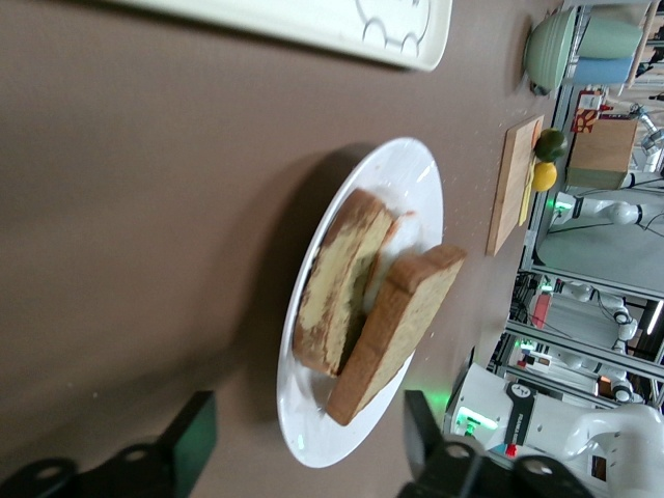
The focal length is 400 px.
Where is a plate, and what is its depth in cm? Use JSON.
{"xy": [399, 171], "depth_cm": 26.9}
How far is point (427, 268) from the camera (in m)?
0.242
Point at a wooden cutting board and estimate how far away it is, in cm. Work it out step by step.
Location: (522, 137)
Edges: (495, 253), (526, 120)
Size in the image = sqrt((526 - 495)^2 + (253 - 120)^2) = 137 px
True size: about 26.4 cm
Depth = focal length * true size / size in the image = 400 * 26.4 / 137 = 77.1 cm
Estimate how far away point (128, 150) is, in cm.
13.7
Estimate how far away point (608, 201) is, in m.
2.478
